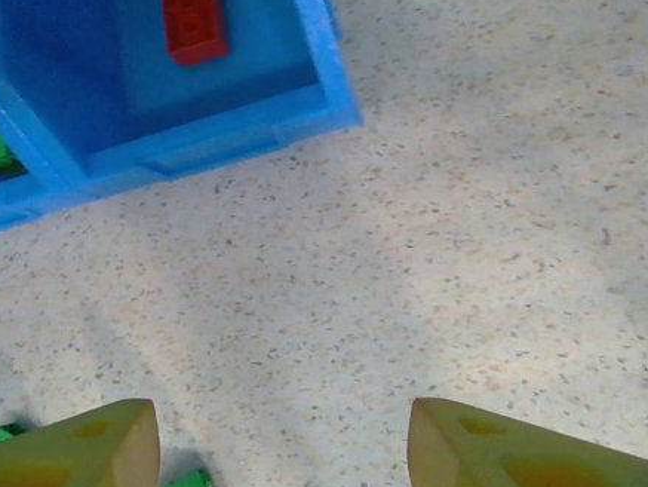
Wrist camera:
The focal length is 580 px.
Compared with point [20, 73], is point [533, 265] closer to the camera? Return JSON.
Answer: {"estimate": false}
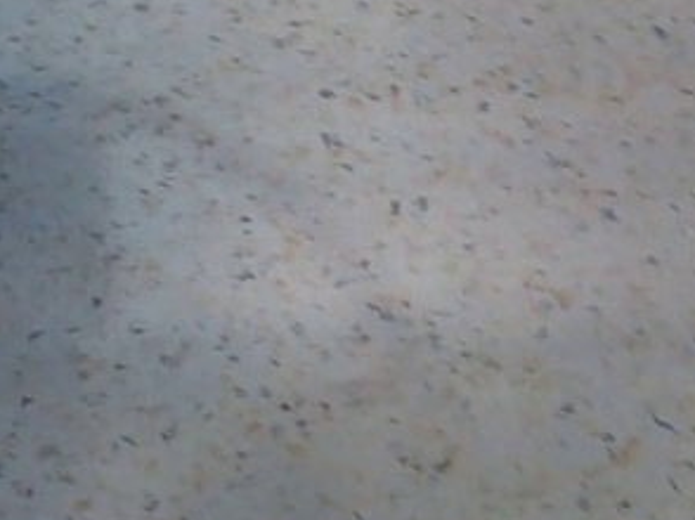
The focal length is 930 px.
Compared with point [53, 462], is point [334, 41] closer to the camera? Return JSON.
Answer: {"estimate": false}
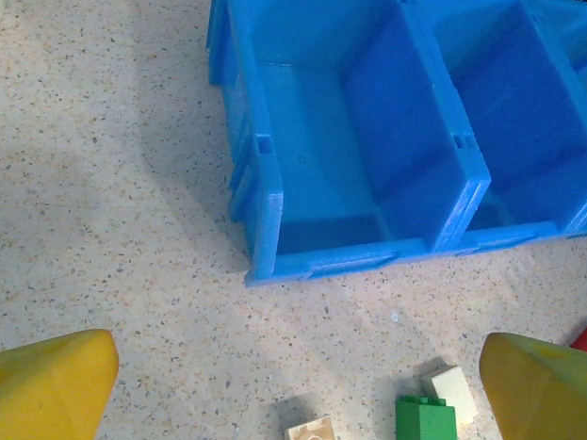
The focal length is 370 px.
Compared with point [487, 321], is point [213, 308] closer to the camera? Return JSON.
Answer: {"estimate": true}
